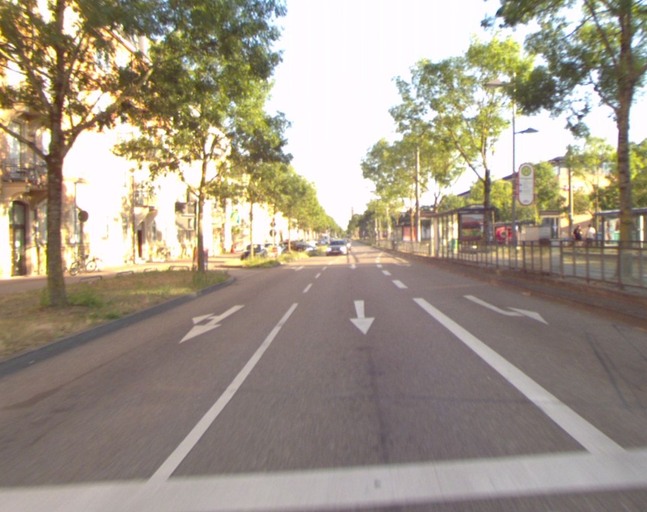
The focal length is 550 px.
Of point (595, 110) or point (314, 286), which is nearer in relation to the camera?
point (595, 110)

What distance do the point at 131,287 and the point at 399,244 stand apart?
37587 millimetres

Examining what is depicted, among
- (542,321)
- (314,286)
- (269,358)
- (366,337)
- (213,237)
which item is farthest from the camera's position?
(213,237)

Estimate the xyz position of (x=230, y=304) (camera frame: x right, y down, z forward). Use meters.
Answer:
(-2.39, 1.28, 15.11)

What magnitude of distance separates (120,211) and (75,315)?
87.8 feet

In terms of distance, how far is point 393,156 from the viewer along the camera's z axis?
124ft

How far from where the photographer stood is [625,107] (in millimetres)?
11188

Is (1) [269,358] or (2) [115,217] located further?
(2) [115,217]

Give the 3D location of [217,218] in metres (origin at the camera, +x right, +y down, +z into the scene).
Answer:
(-11.45, -4.27, 62.27)

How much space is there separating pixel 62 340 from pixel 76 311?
2659mm

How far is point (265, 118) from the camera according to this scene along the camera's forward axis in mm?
22296

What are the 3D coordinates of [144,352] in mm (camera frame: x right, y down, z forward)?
(-2767, 1512, 9011)

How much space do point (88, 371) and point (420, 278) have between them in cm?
1540

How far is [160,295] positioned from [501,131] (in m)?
14.9

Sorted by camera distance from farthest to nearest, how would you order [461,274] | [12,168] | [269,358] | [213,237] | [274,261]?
[213,237] → [274,261] → [12,168] → [461,274] → [269,358]

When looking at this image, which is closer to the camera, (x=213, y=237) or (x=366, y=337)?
(x=366, y=337)

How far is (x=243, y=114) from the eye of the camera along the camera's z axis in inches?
884

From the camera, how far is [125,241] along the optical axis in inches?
1492

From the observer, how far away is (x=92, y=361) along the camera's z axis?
858 cm

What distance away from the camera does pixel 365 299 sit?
14845 millimetres

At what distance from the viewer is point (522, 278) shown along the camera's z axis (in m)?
15.6

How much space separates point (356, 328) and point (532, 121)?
27.6 feet

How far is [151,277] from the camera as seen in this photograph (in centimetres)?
2401
